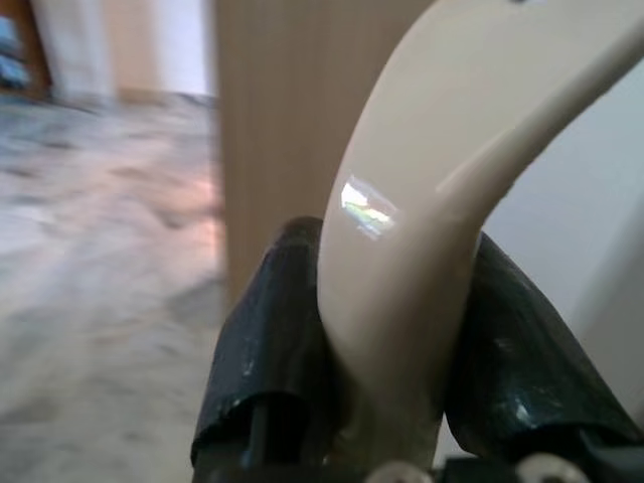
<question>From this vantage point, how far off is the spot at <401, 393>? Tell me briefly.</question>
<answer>The distance between the lens and the spot at <401, 393> is 6.0 centimetres.</answer>
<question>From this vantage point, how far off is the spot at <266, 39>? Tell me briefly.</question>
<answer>The distance between the lens and the spot at <266, 39> is 79.7 centimetres.</answer>
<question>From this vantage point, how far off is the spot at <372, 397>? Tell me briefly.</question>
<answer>The distance between the lens and the spot at <372, 397> is 6.0 centimetres.</answer>
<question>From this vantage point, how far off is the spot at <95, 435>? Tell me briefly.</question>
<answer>The distance between the lens and the spot at <95, 435> is 82.2 centimetres.</answer>
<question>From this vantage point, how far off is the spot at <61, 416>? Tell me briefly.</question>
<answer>The distance between the lens and the spot at <61, 416> is 85.2 centimetres.</answer>
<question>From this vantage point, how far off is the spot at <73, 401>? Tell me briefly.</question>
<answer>The distance between the lens and the spot at <73, 401> is 87.9 centimetres.</answer>
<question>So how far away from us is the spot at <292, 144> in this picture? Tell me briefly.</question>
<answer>In this image, the depth of the spot at <292, 144> is roughly 83.2 centimetres.</answer>
